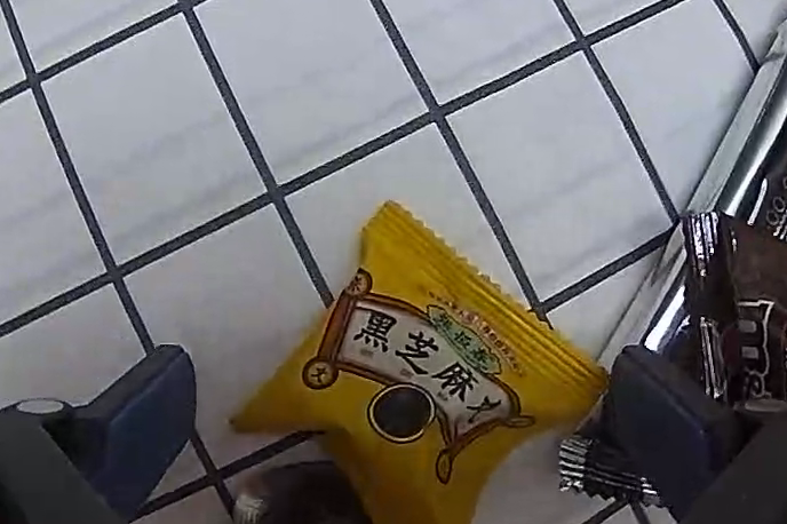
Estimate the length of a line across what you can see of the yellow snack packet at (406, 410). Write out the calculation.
Actual span ≈ 4.7 cm
Edges: (350, 481), (503, 290)
Apparent span = √((503 - 350)² + (481 - 290)²) = 245 px
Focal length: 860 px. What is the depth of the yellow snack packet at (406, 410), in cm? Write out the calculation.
Distance from the camera = focal length × actual span / apparent span = 860 × 4.7 / 245 = 16.5 cm
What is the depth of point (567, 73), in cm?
18.9
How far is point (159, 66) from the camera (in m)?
0.180
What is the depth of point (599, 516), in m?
0.171
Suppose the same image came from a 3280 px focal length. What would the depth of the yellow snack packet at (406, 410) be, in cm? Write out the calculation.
Distance from the camera = focal length × actual span / apparent span = 3280 × 4.7 / 245 = 62.9 cm
